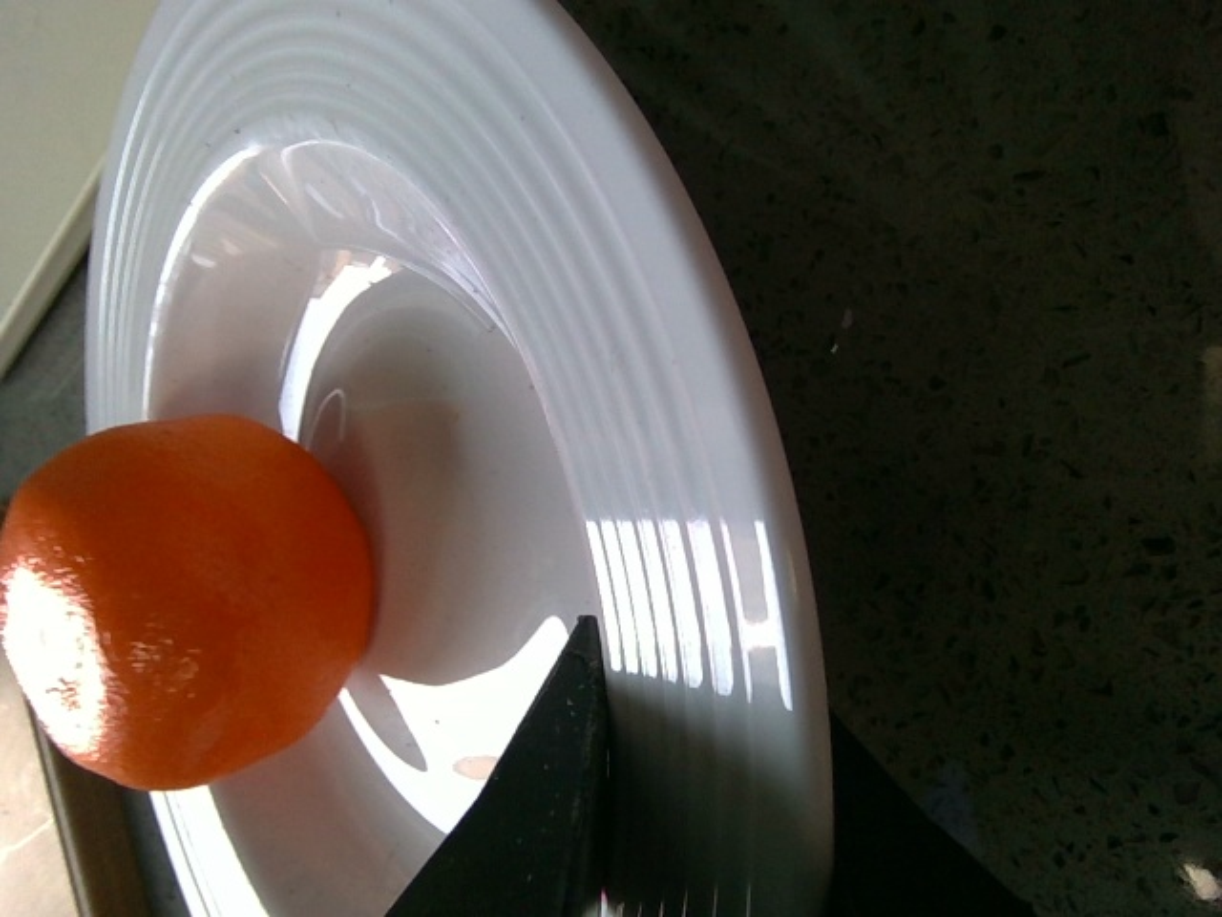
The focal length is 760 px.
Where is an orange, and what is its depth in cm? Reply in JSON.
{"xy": [188, 568], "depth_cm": 12.7}
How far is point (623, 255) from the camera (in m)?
0.068
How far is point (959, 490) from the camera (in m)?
0.105
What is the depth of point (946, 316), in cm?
10.4
